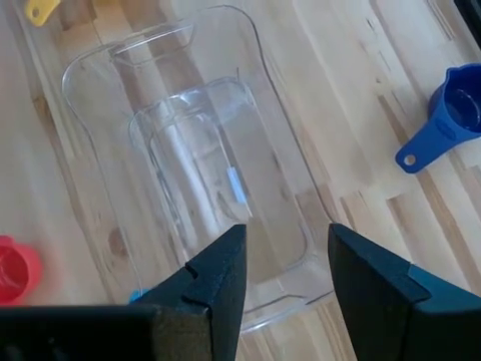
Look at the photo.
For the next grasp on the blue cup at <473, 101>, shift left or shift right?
right
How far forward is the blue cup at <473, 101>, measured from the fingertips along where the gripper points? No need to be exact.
0.28 metres
